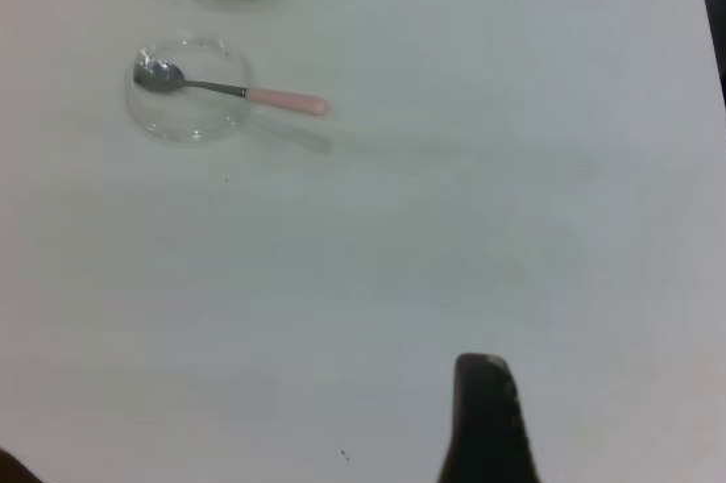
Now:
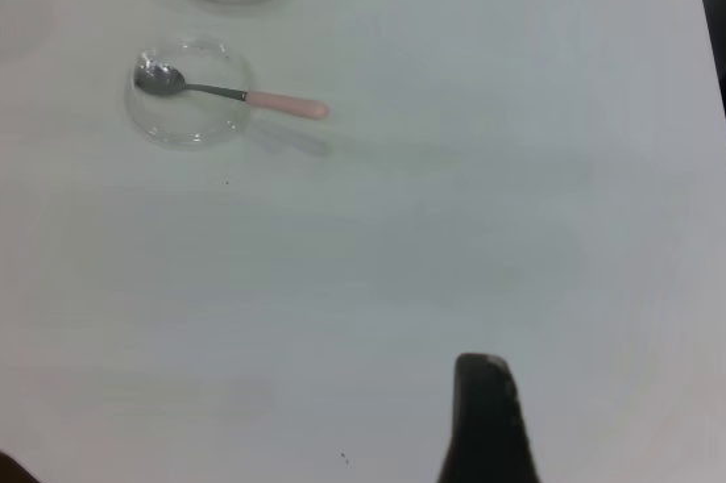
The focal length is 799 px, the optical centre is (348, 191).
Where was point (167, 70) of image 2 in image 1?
[167, 66]
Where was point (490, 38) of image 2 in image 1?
[491, 35]
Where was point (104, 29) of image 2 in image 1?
[103, 25]
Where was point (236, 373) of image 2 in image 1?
[236, 371]
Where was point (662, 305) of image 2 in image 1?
[662, 304]
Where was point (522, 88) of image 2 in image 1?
[523, 85]
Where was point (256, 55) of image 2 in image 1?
[255, 52]
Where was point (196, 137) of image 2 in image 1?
[196, 134]
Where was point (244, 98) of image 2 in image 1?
[244, 94]
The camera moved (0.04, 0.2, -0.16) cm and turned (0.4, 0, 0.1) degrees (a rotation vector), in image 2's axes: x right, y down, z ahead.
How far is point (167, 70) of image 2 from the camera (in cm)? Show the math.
In image 1: (167, 66)
Lens distortion: small
Corrected for the turn = (167, 66) rotated by (-0.4, 0, -0.1) degrees = (167, 72)
Shift in y = 72 - 70 = 2 px, too small to triangulate
Estimated depth ≈ 54.2 cm
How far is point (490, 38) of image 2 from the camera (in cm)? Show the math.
In image 1: (491, 35)
Lens distortion: small
Corrected for the turn = (491, 35) rotated by (-0.4, 0, -0.1) degrees = (491, 41)
Shift in y = 41 - 38 = 3 px, too small to triangulate
Estimated depth ≈ 57.3 cm
